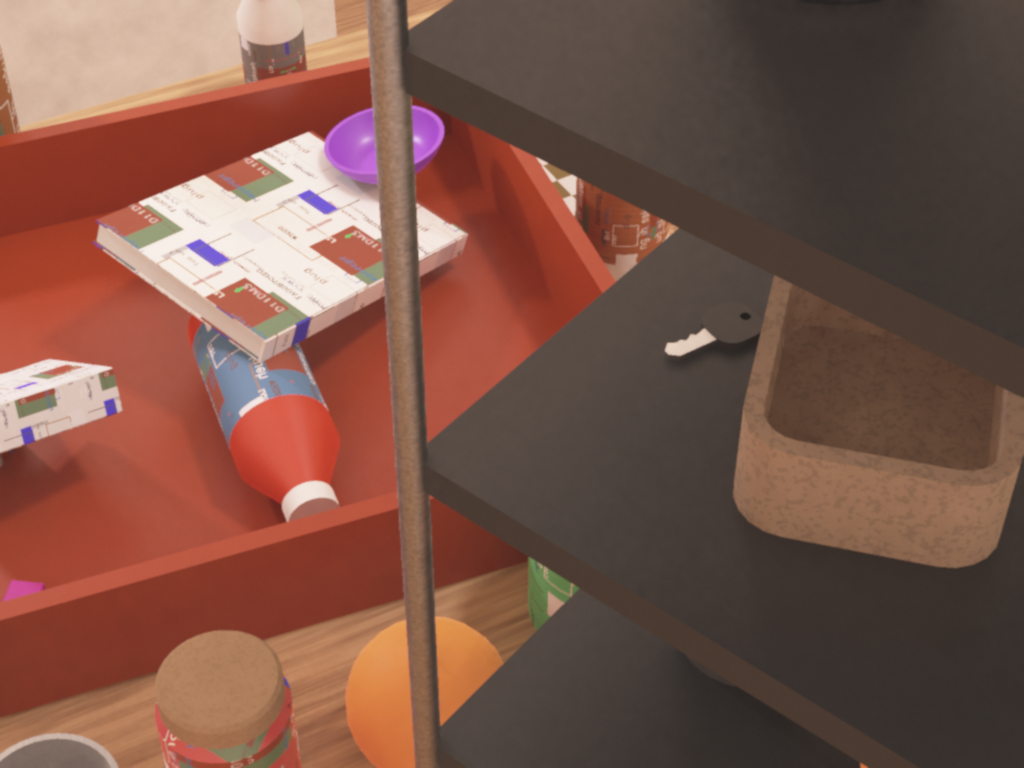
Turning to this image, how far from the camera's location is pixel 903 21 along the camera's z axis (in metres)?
0.509

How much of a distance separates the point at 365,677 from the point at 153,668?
143mm

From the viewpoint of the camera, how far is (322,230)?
3.754ft

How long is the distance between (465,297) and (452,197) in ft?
0.341

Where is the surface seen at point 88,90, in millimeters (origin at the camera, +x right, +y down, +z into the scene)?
(-396, -274, 1706)

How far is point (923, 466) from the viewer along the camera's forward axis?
562 mm

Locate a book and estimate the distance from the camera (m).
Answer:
[268,245], 1.115 m

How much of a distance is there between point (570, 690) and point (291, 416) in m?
0.329

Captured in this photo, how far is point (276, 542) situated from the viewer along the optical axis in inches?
37.11

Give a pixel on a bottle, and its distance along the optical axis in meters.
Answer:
(271, 421), 1.022 meters

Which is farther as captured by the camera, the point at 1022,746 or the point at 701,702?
the point at 701,702

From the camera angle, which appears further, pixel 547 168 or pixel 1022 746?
pixel 547 168

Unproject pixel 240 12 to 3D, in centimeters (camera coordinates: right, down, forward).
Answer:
(-19.1, -26.1, 128.2)

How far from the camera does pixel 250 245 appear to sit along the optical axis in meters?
1.109

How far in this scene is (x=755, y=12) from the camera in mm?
512

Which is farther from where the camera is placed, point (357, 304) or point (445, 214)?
point (445, 214)

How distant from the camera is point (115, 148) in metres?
1.215

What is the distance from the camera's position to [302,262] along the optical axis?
3.645ft

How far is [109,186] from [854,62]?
0.825 m
